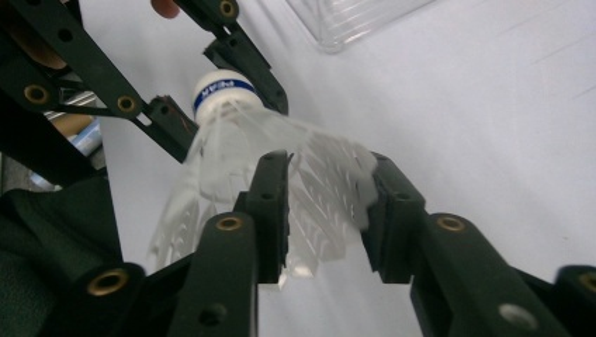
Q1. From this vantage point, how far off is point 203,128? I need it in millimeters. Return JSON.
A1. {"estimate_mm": 105}

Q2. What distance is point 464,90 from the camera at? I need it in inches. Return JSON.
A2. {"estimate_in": 7.3}

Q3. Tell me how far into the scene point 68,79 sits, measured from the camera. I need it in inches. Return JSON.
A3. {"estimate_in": 3.5}

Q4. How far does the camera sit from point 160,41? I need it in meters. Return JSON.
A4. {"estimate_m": 0.246}

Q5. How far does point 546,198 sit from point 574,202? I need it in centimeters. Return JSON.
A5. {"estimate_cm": 1.2}

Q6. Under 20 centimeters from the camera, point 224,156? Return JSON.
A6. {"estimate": true}

